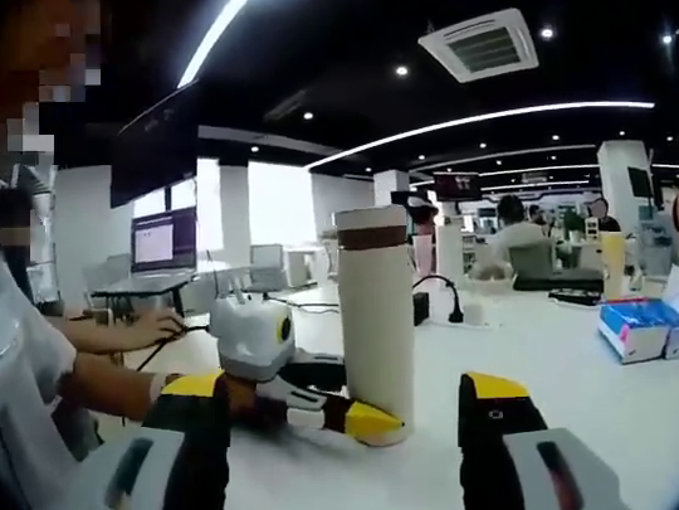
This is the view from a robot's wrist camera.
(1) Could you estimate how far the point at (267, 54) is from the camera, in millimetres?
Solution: It's roughly 2182 mm from the lens.
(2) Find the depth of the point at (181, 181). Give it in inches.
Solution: I'd say 27.3 in.
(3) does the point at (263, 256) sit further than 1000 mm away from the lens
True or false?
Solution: True
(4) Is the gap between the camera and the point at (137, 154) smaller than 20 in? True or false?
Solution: False
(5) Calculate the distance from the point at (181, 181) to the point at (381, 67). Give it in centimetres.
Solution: About 283.7 cm, straight-line.
